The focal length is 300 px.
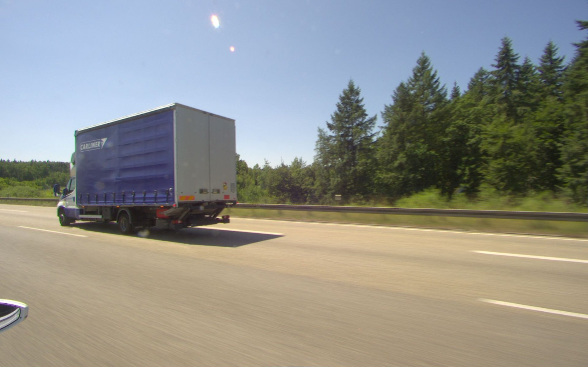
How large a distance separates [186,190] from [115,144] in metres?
4.14

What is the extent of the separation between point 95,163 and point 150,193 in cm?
354

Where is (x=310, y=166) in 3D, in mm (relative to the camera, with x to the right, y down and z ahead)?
(3761, -5019, 68588)

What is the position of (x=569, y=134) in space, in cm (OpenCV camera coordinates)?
(3974, -763, 4343)

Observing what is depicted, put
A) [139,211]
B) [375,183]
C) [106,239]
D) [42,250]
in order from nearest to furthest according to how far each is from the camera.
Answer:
[42,250]
[106,239]
[139,211]
[375,183]

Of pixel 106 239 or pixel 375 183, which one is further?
pixel 375 183

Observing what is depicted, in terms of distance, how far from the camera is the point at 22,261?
6262mm

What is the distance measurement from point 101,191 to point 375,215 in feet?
37.9

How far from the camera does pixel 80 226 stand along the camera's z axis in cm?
1252

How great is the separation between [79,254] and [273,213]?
35.4 feet

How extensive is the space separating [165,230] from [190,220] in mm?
2702

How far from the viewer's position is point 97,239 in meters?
9.08

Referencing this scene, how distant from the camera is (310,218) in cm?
1552

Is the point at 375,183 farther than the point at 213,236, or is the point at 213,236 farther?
the point at 375,183

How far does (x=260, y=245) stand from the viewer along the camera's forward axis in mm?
8262

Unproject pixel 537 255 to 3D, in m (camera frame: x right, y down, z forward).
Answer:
(5.78, 1.52, 7.14)

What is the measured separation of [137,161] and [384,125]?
44.9 meters

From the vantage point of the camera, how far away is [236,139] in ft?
31.6

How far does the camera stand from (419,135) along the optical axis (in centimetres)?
4612

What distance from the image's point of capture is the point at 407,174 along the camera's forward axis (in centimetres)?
4487

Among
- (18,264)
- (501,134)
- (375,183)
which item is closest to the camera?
(18,264)

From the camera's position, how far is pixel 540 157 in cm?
4516

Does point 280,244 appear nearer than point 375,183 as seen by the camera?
Yes
